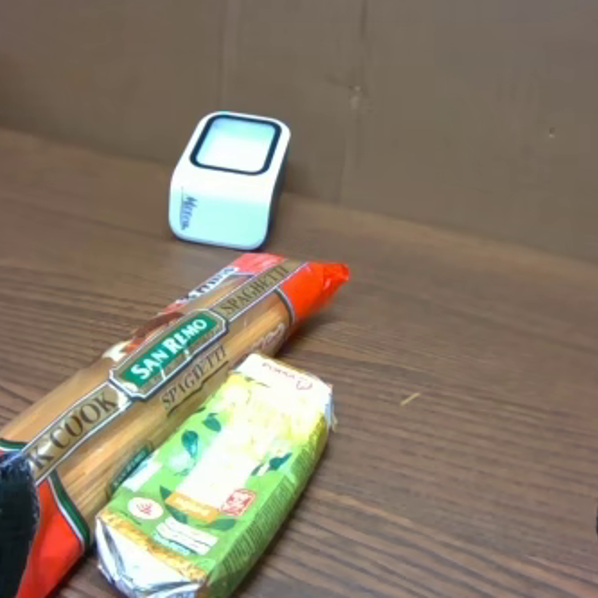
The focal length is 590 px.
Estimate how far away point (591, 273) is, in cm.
55.7
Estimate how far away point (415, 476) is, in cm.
31.7
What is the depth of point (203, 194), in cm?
49.8
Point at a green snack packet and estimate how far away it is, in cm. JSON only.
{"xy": [189, 519], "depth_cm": 24.3}
